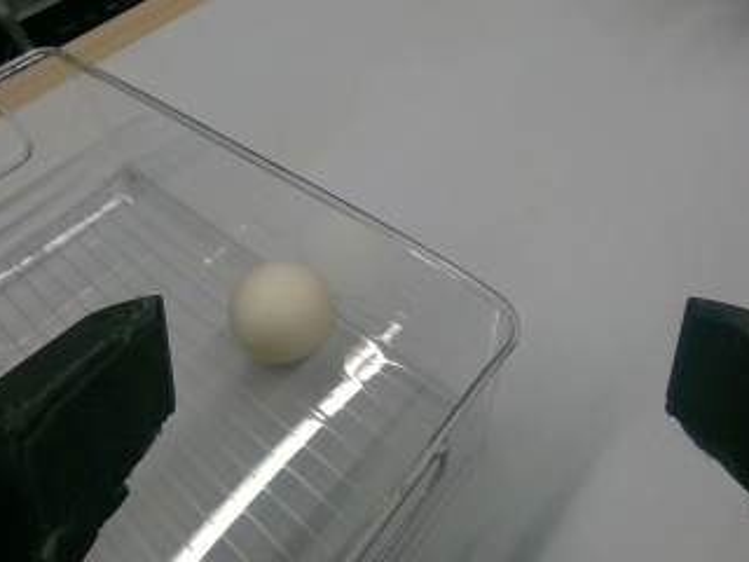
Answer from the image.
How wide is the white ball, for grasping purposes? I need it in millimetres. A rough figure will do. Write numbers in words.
thirty-nine millimetres
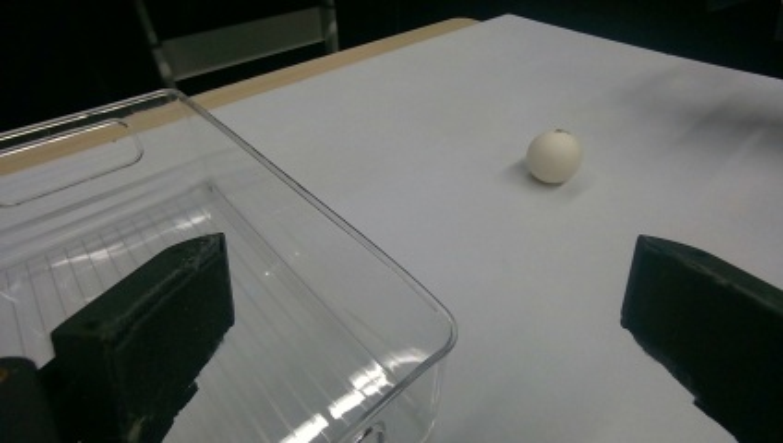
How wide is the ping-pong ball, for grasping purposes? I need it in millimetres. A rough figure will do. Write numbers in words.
forty millimetres
